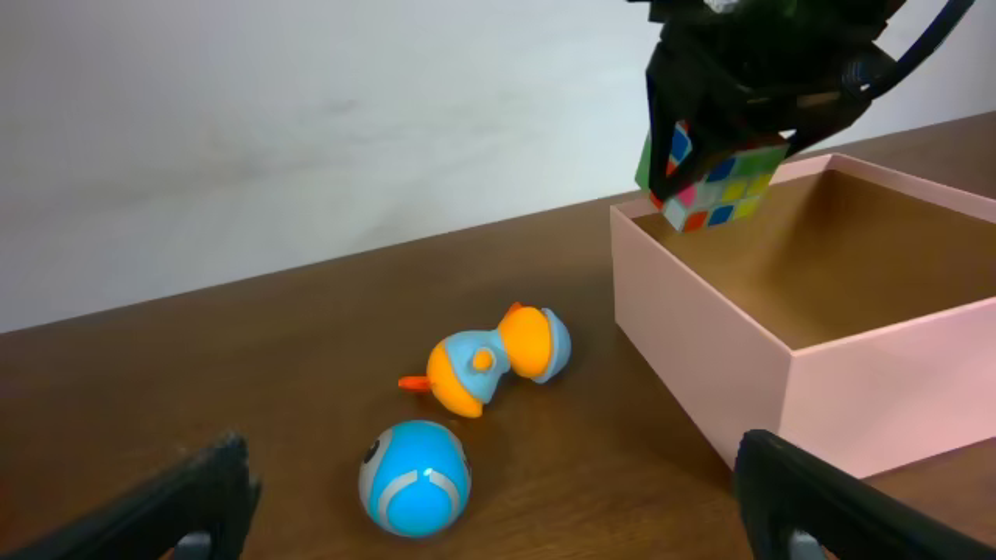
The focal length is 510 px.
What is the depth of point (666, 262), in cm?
30.1
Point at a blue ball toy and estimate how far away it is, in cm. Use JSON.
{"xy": [413, 469], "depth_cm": 25.0}
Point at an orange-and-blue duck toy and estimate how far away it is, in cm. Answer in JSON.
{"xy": [526, 347], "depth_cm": 34.6}
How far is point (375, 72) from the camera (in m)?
0.53
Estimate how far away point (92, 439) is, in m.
0.40
